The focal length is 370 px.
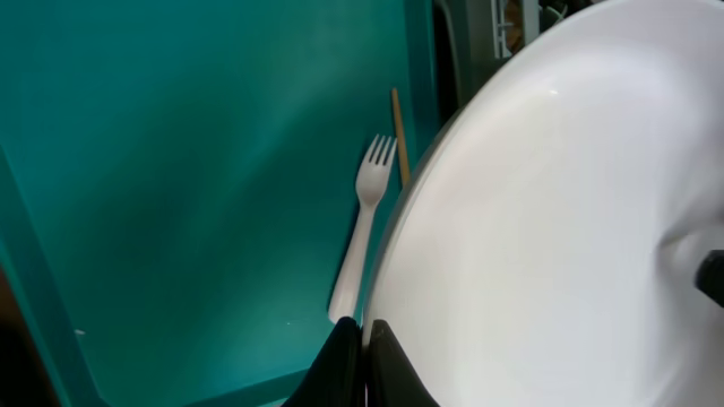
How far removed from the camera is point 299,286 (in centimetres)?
29.6

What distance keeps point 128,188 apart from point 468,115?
241 mm

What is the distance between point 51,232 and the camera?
24.1cm

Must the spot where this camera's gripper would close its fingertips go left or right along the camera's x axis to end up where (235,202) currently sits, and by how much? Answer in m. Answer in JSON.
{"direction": "left", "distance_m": 0.092}

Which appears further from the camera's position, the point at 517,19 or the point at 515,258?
the point at 517,19

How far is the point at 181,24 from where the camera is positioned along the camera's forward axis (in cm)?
23.6

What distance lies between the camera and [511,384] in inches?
5.08

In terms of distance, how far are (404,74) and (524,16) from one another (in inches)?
4.04

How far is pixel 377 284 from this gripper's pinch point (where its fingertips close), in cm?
1.4

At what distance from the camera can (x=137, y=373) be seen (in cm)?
27.8

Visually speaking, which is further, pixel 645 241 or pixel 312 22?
pixel 312 22

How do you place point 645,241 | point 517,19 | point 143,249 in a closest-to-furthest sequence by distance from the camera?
point 645,241 < point 517,19 < point 143,249

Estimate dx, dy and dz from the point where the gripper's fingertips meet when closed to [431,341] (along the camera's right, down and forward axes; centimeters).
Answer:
(2.2, 0.8, 1.6)

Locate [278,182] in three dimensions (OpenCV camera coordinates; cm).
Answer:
(-6.3, -1.6, 27.4)

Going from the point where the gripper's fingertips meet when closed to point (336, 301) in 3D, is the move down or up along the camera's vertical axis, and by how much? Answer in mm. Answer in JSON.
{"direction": "down", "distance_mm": 46}

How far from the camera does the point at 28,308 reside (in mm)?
236

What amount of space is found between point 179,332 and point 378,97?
0.772ft

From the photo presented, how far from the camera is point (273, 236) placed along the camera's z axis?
11.09 inches

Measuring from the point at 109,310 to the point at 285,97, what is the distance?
19.9 cm

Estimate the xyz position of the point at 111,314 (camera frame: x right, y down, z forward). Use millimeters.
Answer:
(-182, 80, 263)

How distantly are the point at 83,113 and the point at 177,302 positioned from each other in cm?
14.3

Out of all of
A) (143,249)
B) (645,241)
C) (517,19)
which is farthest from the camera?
(143,249)

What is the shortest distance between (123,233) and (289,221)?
0.372 feet

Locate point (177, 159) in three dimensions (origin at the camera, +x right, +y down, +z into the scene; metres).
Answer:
(-0.129, -0.031, 0.252)

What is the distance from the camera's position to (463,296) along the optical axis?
0.116 metres

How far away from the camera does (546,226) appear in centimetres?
12.6
